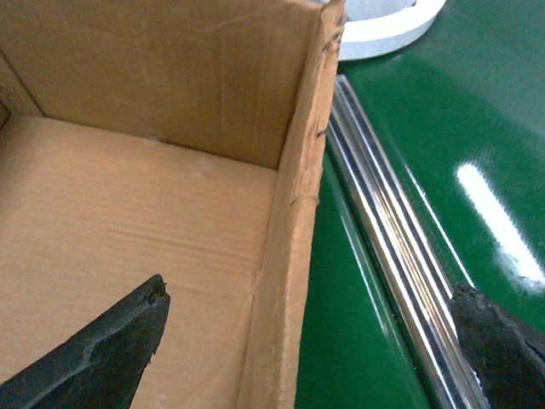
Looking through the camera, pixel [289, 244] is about 15.3 cm away.
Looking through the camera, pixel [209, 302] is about 31.0 cm away.
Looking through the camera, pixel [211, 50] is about 25.6 cm away.
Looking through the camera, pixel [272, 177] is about 37.9 cm away.
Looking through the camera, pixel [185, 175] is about 36.2 cm away.
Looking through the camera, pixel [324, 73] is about 20.3 cm away.
